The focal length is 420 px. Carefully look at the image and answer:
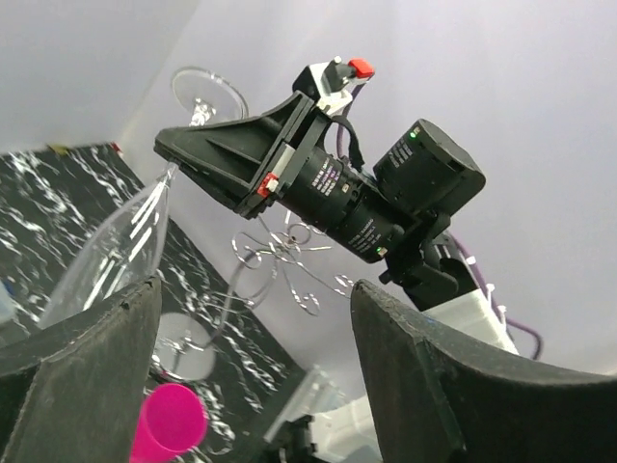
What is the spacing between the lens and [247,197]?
31.4 cm

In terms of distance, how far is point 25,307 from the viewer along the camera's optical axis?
59.9cm

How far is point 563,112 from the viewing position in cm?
65.7

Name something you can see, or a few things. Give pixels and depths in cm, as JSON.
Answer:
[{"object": "bowl", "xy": [112, 253], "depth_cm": 25.7}]

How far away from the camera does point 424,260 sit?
1.225ft

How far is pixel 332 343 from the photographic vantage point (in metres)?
0.952

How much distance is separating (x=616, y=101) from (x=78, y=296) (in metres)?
0.726

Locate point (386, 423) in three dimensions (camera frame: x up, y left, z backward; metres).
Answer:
(-0.050, -0.020, -0.110)

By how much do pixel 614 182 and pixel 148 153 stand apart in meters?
0.917

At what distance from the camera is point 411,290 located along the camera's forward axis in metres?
0.386

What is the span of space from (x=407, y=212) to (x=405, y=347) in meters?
0.263

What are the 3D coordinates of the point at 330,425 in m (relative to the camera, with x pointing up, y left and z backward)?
(-0.293, -0.032, -0.631)

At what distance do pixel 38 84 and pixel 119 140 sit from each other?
0.317m

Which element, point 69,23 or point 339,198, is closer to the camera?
point 339,198

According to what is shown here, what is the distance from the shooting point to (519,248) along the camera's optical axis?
0.734 m

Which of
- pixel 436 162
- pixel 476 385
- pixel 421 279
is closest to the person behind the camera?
pixel 476 385

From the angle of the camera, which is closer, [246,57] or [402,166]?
[402,166]

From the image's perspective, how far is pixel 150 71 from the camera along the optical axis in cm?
90.7
